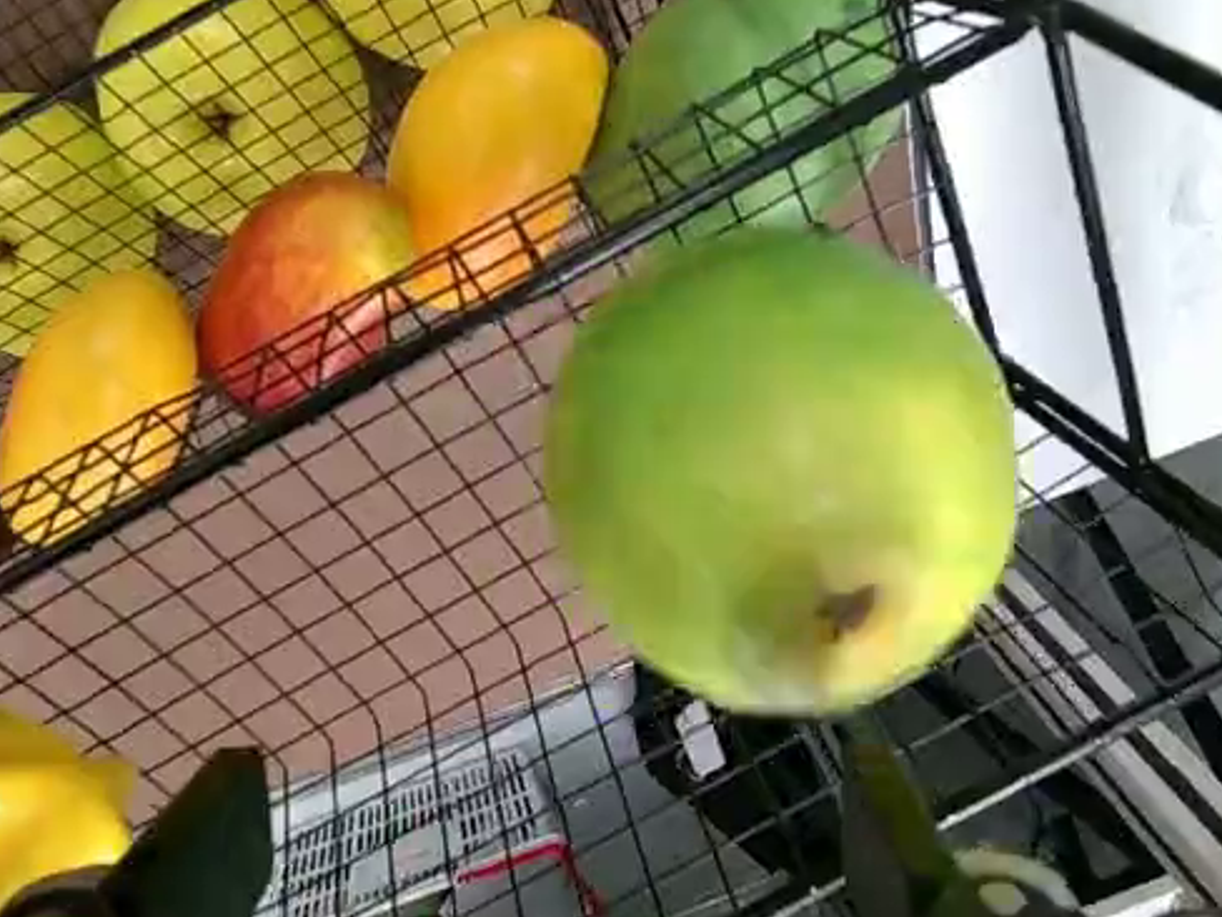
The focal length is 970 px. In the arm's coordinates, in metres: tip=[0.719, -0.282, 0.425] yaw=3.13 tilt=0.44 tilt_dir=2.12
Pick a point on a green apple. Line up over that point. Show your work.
Green apple: pixel (26, 216)
Spot straight below the gripper: (412, 167)
Error right in the picture ≈ -0.158 m
Error up in the picture ≈ 0.010 m (measured parallel to the ground, though from here the point appears below the landing spot)
Picture right, in the arm's axes = (cos(yaw), sin(yaw)) = (cos(3.13), sin(3.13)) = (-1.000, 0.012)
Picture up, in the arm's axes = (-sin(yaw), cos(yaw)) = (-0.012, -1.000)
Move = error right × picture right + error up × picture up = -0.158 × (-1.000, 0.012) + 0.010 × (-0.012, -1.000) = (0.158, -0.012) m
Goal = tip + move = (0.719, -0.282) + (0.158, -0.012) = (0.877, -0.294) m
Length of the move = √(0.158² + (-0.012)²) = 0.158 m
Lined up to begin with (within 0.02 m)? 0.158 ≥ 0.02, so no
